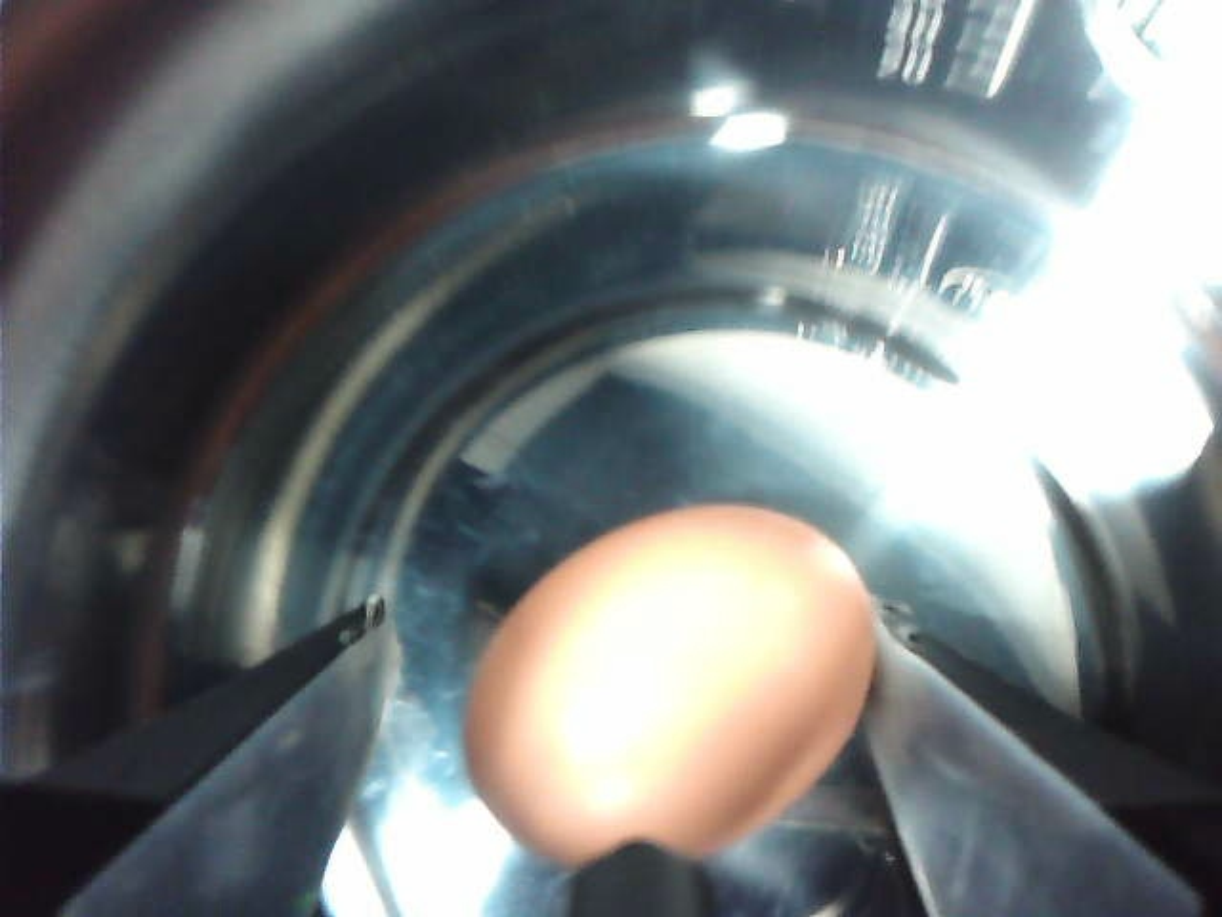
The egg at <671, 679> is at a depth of 9.8cm.
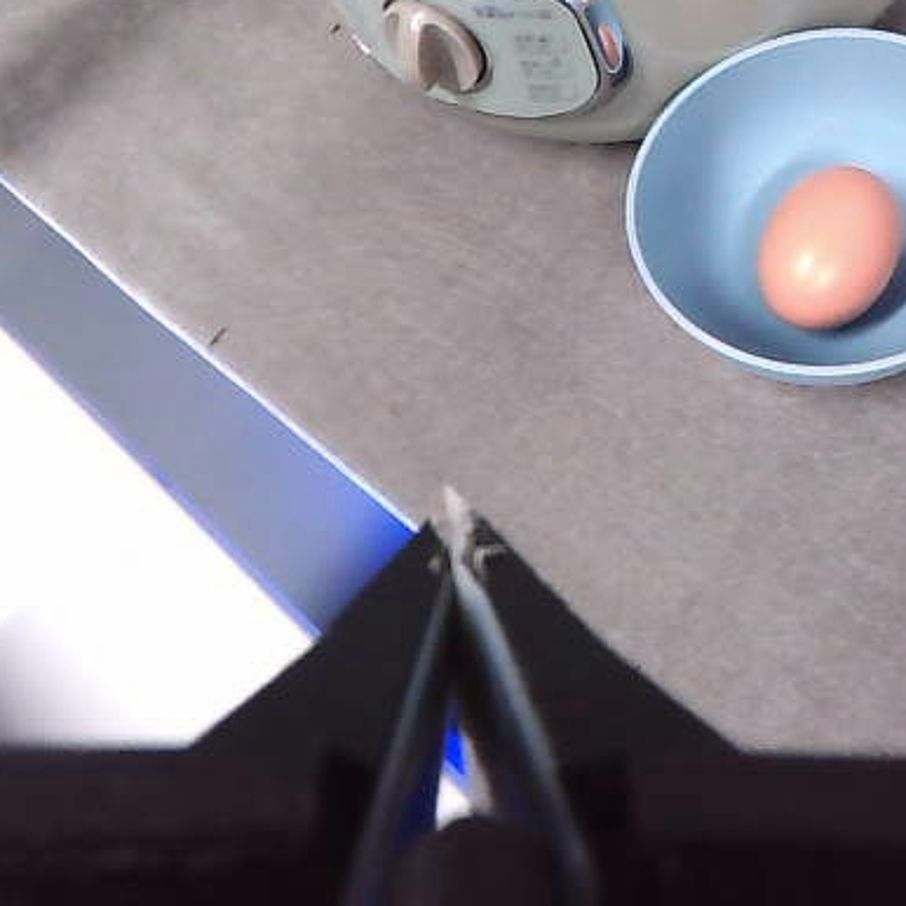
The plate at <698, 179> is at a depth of 37.4cm.
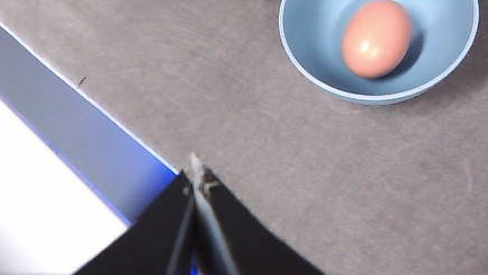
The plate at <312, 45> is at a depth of 37.1cm.
